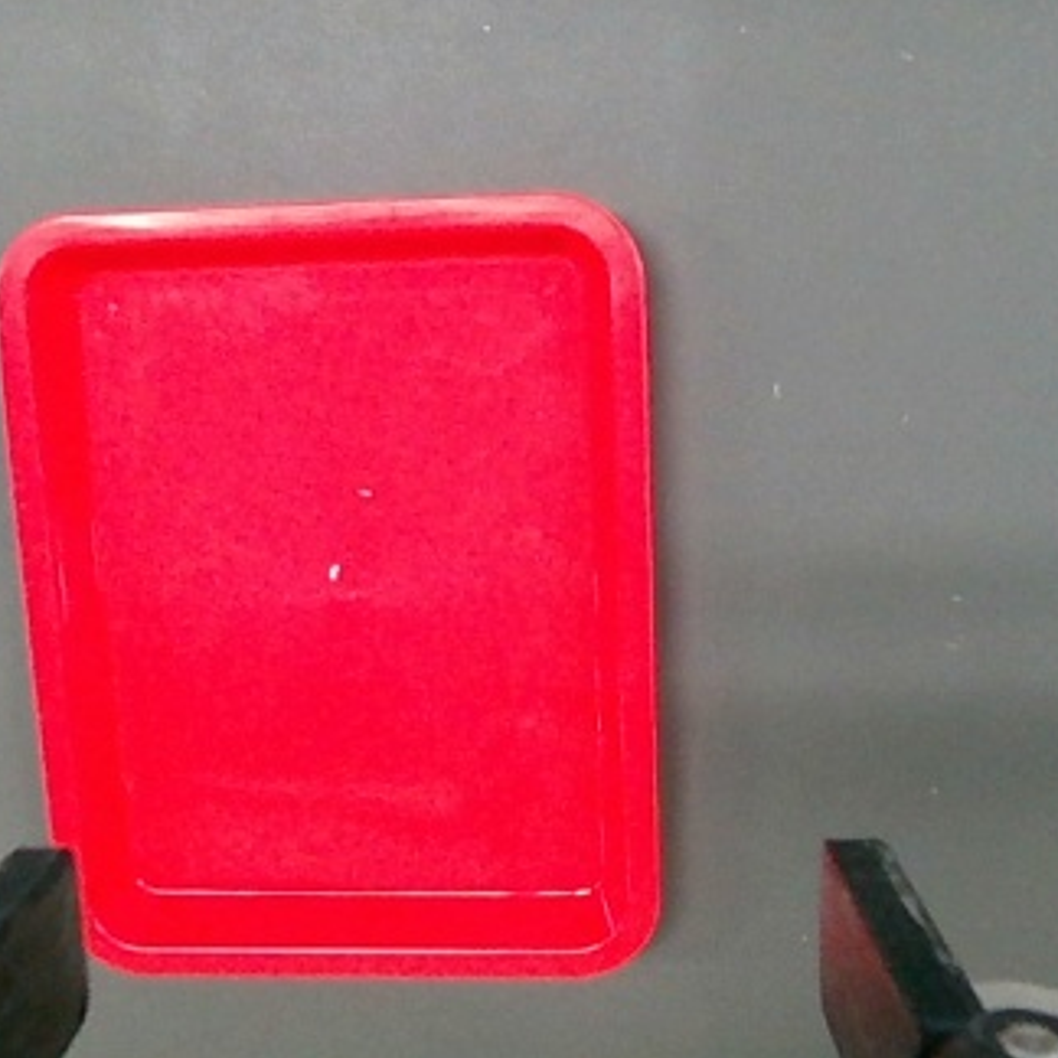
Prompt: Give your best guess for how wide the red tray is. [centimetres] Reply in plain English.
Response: Probably around 26.5 cm.

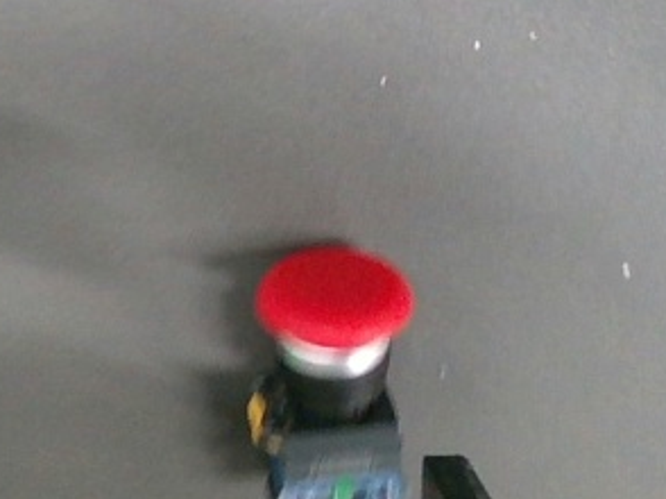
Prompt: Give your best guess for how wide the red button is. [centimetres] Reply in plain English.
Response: Probably around 3.7 cm.

